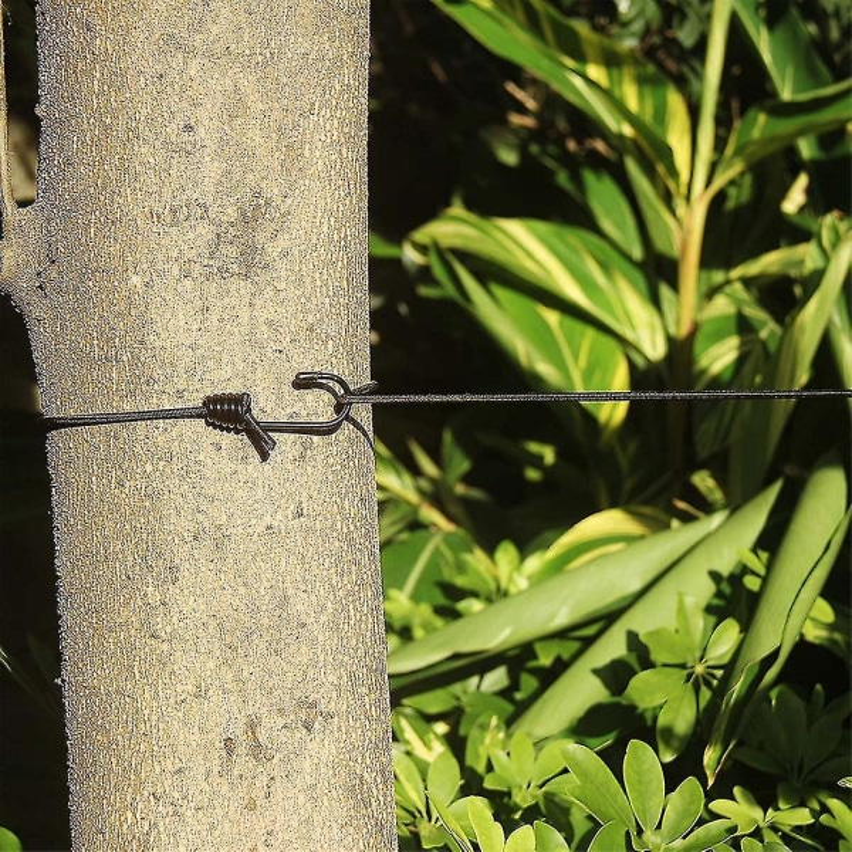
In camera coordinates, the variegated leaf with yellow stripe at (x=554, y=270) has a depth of 118 cm.
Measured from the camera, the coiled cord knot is 62 cm away.
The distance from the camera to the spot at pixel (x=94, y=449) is 65 cm.
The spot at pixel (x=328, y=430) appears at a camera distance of 64 cm.
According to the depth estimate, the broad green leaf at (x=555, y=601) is 95 cm from the camera.
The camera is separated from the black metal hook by 64 cm.
